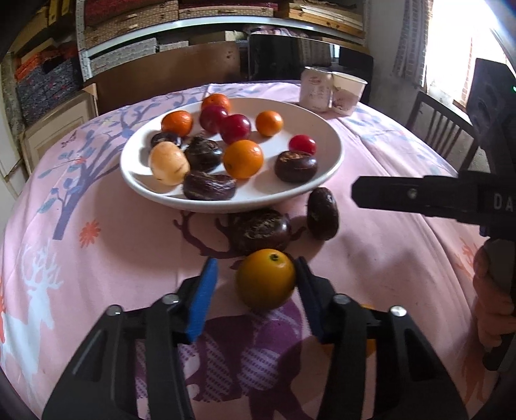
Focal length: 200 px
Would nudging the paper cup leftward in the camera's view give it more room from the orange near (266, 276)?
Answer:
no
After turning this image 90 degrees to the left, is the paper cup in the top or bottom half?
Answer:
top
